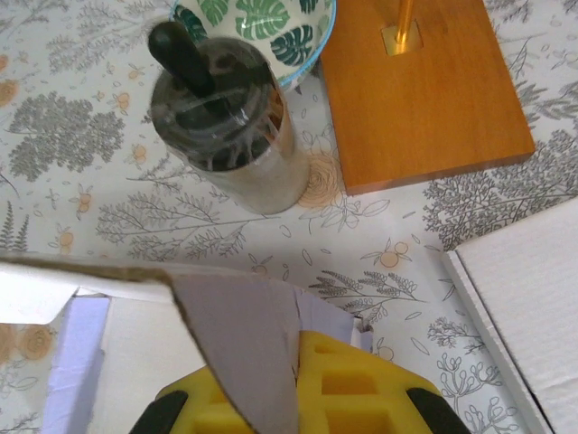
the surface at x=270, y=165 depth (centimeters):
19.0
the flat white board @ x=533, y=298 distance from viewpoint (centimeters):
18.5
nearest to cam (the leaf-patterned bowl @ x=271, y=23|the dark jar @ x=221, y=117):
dark jar
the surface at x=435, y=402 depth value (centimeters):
5.9
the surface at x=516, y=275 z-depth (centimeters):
18.9
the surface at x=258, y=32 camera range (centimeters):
28.8
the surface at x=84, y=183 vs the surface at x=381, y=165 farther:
surface at x=84, y=183
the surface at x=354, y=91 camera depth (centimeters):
25.1
